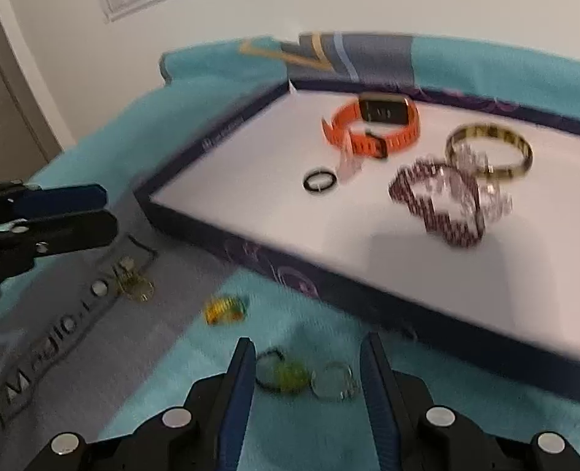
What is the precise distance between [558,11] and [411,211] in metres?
0.24

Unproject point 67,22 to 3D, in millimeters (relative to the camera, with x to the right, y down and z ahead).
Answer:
(-567, -546, 722)

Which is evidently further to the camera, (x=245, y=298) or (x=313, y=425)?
(x=245, y=298)

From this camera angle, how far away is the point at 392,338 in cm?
15.3

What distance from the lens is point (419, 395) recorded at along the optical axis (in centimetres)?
8.4

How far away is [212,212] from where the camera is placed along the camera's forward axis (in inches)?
9.88

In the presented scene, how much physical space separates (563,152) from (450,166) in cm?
10.2

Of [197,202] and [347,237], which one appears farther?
[197,202]

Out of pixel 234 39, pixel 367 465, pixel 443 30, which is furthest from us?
pixel 234 39

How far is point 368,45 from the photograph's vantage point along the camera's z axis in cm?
34.9

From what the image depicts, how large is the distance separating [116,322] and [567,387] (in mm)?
226

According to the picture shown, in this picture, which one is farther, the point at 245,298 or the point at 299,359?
the point at 245,298

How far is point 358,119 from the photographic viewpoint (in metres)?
0.29

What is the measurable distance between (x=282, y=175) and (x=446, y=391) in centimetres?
18.0

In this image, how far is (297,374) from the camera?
0.488ft

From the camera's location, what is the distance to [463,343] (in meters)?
0.13

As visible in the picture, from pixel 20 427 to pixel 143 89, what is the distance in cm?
70.8

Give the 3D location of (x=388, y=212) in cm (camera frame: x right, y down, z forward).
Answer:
(5.6, -1.3, 21.0)

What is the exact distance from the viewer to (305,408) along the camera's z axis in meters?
0.14

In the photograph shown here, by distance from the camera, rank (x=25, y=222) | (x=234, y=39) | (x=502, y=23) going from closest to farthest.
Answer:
1. (x=25, y=222)
2. (x=502, y=23)
3. (x=234, y=39)

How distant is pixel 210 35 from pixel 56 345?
1.564 ft

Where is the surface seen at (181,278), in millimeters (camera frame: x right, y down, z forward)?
(-64, 25, 214)

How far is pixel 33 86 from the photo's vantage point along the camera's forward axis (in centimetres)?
106.4
